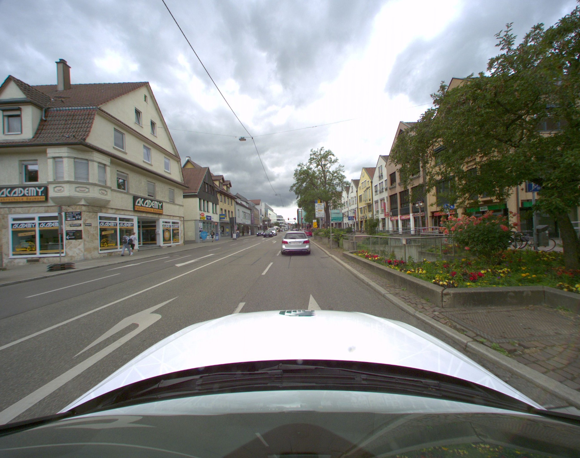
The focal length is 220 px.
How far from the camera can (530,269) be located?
5.13 meters

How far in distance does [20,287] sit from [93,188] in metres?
9.24

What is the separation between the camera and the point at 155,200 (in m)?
21.0

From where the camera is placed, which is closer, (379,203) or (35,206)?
(35,206)

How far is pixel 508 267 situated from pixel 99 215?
69.1 feet

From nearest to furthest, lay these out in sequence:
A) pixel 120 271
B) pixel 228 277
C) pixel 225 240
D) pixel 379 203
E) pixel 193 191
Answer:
pixel 228 277 < pixel 120 271 < pixel 193 191 < pixel 225 240 < pixel 379 203

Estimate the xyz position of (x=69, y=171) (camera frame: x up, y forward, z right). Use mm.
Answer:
(3391, 13326, -13815)

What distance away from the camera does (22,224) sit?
13.7 metres

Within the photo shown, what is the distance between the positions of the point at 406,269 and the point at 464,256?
3.06 metres

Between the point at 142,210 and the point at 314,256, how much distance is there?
1598cm

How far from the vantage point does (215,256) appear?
13.3 m

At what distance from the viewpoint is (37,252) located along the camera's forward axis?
44.9 feet

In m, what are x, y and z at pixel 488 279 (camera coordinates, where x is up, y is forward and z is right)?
(-1.09, 4.63, 4.15)

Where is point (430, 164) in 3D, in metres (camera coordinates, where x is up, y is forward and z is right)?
(1.79, 6.20, 3.89)

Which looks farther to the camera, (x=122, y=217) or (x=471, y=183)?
(x=122, y=217)

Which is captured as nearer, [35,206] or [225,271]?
[225,271]

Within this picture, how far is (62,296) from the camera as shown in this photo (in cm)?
566

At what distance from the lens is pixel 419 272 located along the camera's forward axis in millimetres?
5925

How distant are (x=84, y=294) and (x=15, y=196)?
1467 centimetres

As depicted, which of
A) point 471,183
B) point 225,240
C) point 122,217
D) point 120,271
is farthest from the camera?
point 225,240

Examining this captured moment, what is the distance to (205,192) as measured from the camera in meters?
33.3

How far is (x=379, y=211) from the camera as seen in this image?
45805 mm

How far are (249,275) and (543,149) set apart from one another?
8.29m
